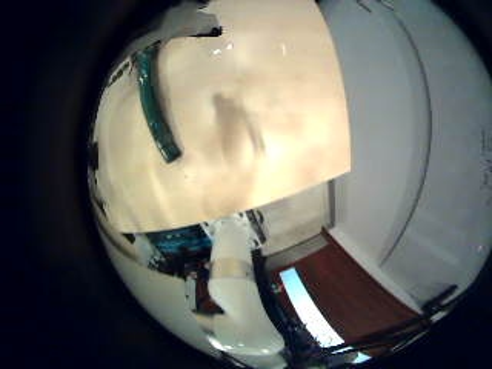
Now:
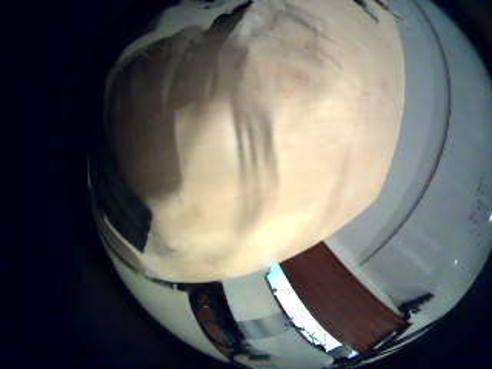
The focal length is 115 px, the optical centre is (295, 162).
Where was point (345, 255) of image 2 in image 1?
[361, 257]
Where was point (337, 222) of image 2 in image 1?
[296, 175]
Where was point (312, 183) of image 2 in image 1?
[255, 133]
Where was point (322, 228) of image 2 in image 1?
[279, 175]
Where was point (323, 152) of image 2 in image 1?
[257, 118]
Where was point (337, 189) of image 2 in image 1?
[277, 141]
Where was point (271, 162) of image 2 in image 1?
[233, 121]
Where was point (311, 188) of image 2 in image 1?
[255, 136]
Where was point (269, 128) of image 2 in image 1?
[231, 110]
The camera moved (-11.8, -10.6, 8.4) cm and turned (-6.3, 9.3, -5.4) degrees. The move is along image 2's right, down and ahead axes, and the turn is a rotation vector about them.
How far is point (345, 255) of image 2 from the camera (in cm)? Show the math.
In image 1: (361, 257)
Lens distortion: too large to triangulate
Depth ≈ 103.3 cm
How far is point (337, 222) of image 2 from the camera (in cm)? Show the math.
In image 1: (296, 175)
Lens distortion: too large to triangulate
Depth ≈ 18.3 cm
